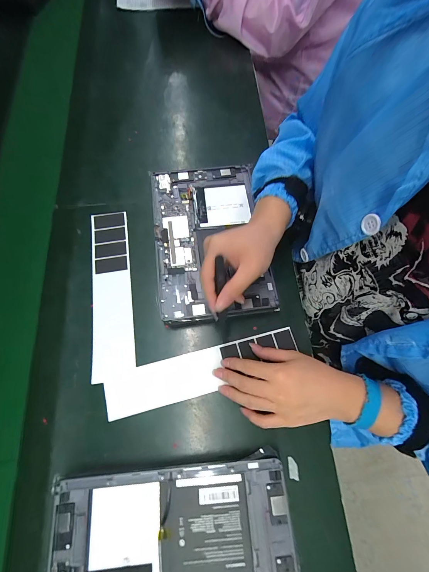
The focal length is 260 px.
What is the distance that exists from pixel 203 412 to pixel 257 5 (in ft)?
2.681

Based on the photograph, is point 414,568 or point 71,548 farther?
point 414,568

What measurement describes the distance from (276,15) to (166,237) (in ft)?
1.894

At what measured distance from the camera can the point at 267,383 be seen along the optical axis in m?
0.311

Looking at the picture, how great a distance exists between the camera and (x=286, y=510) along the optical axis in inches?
11.26

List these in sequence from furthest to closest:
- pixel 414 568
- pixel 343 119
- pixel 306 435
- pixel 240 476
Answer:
1. pixel 414 568
2. pixel 306 435
3. pixel 240 476
4. pixel 343 119

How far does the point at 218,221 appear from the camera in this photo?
41.2cm

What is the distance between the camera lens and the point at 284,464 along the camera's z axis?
0.324m

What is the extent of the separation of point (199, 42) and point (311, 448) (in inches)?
34.38

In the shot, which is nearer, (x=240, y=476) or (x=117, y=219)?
(x=240, y=476)

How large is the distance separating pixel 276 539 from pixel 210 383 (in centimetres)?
17.4

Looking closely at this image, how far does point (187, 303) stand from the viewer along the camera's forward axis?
36.5cm

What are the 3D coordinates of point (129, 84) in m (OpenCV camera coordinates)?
(-0.170, -0.404, 0.521)

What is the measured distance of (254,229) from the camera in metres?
0.314

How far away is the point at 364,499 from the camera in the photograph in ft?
3.065

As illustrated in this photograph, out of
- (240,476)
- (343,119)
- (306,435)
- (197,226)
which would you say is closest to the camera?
(343,119)

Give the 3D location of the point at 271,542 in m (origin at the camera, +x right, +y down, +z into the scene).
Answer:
(0.061, 0.275, 0.278)

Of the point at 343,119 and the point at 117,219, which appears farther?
the point at 117,219

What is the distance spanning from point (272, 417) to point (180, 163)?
0.436m

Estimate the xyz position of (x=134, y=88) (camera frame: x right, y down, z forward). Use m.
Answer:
(-0.161, -0.400, 0.526)

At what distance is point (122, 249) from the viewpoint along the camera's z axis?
0.418 meters

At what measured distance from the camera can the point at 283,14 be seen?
0.557 m

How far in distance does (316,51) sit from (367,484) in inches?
55.69
